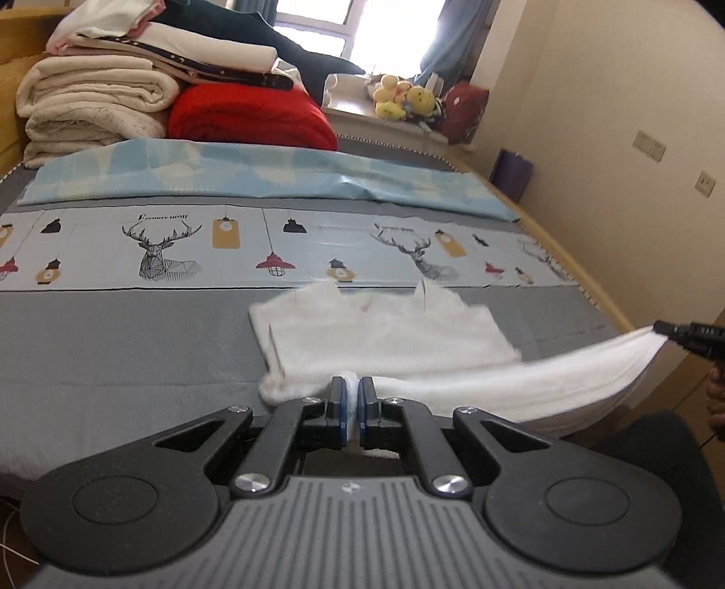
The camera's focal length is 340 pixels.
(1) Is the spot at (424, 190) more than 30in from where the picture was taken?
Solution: Yep.
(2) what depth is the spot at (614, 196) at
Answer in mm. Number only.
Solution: 1204
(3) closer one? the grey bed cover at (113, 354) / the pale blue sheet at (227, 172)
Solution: grey bed cover
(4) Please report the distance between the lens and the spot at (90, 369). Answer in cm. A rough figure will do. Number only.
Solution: 38
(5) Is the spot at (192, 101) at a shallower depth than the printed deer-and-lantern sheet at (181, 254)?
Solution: Nope.
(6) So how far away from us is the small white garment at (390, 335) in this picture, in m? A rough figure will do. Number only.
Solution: 0.60
